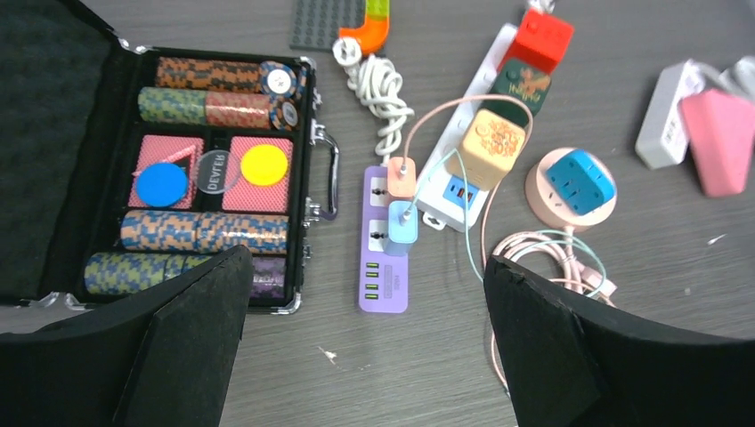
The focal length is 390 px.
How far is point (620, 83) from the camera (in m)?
0.556
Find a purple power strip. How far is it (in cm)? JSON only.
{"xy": [384, 270], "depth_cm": 38.9}
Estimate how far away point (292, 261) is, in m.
0.371
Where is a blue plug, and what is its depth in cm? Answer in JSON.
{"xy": [586, 189], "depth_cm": 40.2}
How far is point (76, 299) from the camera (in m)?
0.343
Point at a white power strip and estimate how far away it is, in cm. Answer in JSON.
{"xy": [442, 191], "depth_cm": 42.6}
